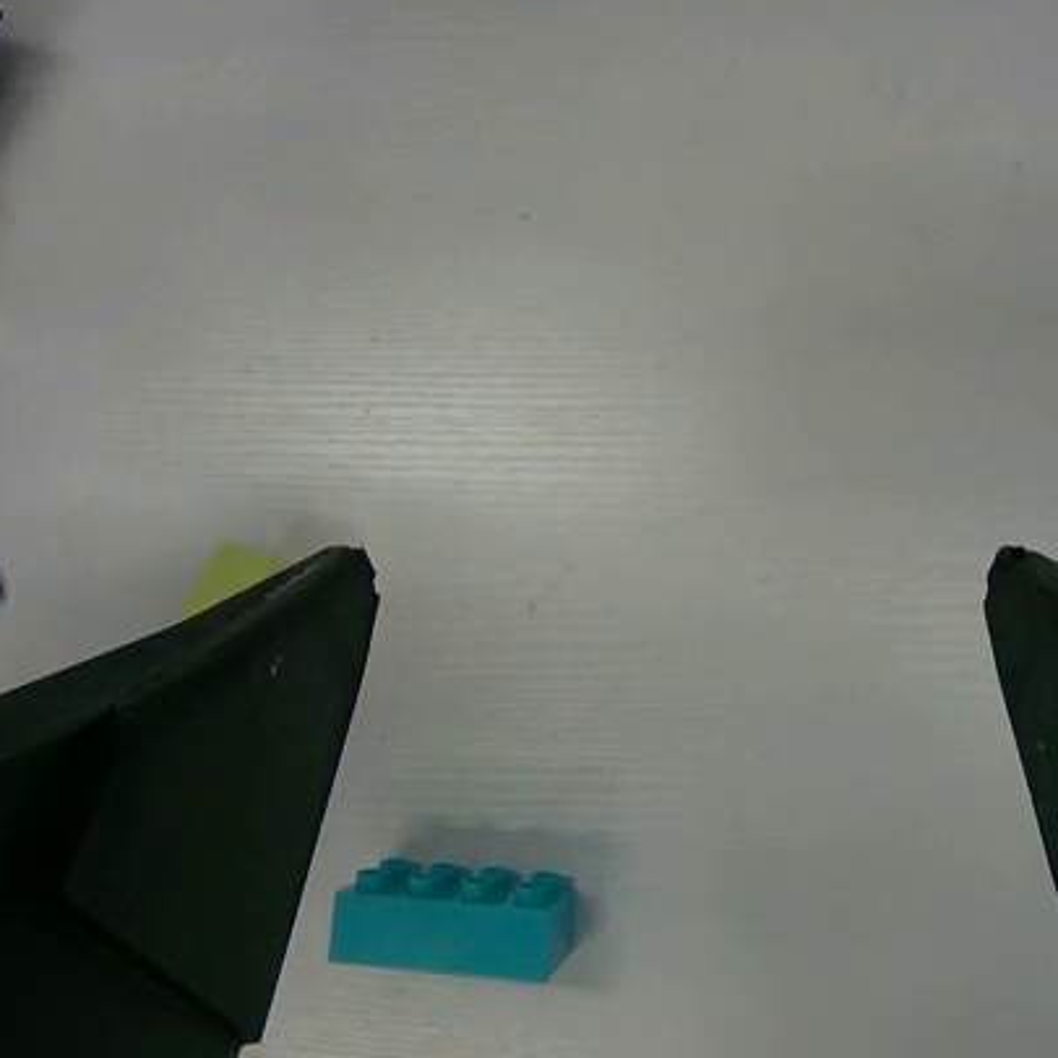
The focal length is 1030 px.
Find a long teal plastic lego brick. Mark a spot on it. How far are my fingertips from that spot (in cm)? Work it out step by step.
Where the fingertips would meet: pixel (673, 572), depth ≈ 14.9 cm
Long teal plastic lego brick: pixel (449, 921), depth ≈ 28.1 cm
Ahead = object depth − fingertip depth = 28.1 − 14.9 = 13.2 cm
Right of the fingertips ≈ -6.2 cm
Down from the fingertips ≈ 11.5 cm
Total distance = √(ahead² + right² + down²) = √(13.2² + (-6.2)² + 11.5²) = 18.6 cm
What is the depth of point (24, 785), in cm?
7.3
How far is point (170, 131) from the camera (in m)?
0.387
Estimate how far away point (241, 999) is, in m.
0.107
